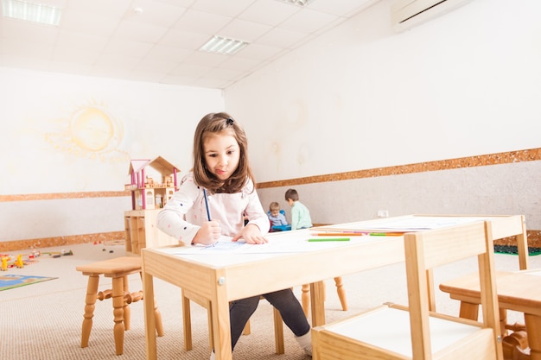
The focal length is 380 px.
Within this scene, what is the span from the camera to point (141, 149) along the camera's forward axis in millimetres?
6457

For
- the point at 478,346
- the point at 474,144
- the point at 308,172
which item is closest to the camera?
the point at 478,346

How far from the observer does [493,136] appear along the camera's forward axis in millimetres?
3381

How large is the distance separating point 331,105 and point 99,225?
411 cm

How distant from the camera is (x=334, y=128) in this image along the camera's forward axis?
497 centimetres

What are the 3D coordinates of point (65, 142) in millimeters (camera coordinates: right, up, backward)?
(-3156, 571, -5836)

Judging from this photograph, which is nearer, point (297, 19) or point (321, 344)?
point (321, 344)

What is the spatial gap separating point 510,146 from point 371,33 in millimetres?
2049

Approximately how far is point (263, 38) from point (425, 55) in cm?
218

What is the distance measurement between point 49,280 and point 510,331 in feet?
10.9

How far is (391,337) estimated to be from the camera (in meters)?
0.84

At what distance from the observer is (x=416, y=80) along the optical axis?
396 centimetres

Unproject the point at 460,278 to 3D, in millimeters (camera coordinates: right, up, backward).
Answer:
(602, -313, -1204)

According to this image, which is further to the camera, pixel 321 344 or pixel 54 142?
pixel 54 142

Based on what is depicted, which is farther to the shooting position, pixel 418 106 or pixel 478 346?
pixel 418 106

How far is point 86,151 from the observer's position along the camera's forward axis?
6000mm

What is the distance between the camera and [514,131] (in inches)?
127

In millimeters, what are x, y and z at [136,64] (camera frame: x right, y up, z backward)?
(-2029, 1749, -5730)

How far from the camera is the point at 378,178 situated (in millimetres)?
4445

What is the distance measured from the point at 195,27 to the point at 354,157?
253 centimetres

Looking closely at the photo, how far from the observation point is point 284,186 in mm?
5980

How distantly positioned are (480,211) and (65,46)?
17.2 feet

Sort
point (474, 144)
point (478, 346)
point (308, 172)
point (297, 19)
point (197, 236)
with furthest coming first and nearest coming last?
point (308, 172), point (297, 19), point (474, 144), point (197, 236), point (478, 346)
